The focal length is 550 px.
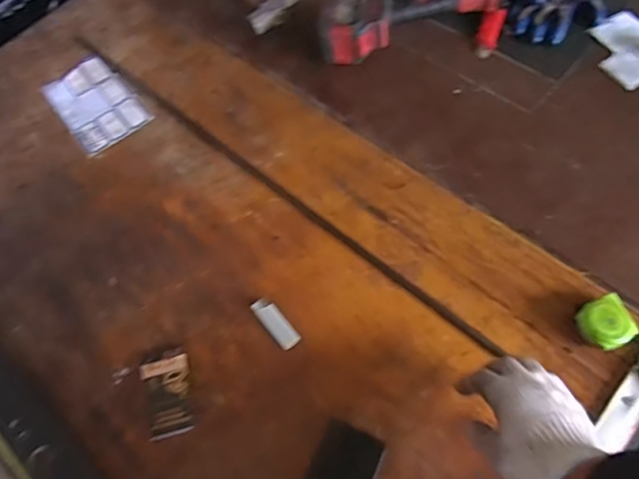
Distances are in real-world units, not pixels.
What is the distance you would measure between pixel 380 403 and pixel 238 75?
592mm

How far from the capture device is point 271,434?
0.65 meters

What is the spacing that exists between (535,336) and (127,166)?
25.62 inches

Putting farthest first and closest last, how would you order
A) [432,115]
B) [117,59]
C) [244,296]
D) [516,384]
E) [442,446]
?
[117,59]
[432,115]
[244,296]
[442,446]
[516,384]

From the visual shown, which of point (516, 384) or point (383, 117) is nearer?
point (516, 384)

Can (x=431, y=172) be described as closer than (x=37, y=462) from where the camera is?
No

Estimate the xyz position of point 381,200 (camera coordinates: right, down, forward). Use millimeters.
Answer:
(89, -57, 803)

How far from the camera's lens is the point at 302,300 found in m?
0.74

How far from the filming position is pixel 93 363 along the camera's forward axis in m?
0.74

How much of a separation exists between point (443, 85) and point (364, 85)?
12.9 centimetres

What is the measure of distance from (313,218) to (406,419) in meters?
0.30

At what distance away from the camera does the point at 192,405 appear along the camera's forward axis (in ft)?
2.21

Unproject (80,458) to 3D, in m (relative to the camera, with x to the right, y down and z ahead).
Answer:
(-0.278, 0.254, 0.641)

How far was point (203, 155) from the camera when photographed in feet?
2.83

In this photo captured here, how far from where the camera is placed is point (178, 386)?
681mm

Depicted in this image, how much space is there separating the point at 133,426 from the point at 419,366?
1.162ft

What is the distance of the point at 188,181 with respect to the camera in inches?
32.90

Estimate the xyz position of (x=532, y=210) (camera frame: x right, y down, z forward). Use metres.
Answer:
(0.300, -0.041, 0.785)

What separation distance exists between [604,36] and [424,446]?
742 millimetres

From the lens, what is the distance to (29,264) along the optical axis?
0.80 metres

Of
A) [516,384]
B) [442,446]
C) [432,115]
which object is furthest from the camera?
[432,115]

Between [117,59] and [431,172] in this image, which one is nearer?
[431,172]

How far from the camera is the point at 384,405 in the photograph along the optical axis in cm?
66.7
